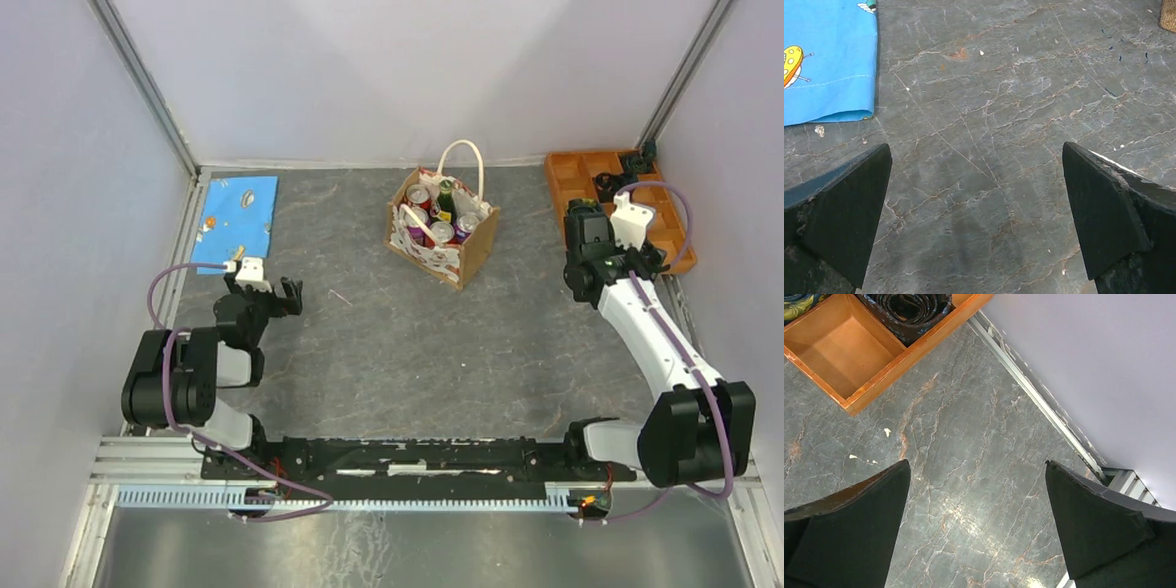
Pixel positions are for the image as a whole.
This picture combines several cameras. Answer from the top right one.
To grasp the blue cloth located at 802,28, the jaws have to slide left.
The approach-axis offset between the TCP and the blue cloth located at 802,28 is 5.3 inches.
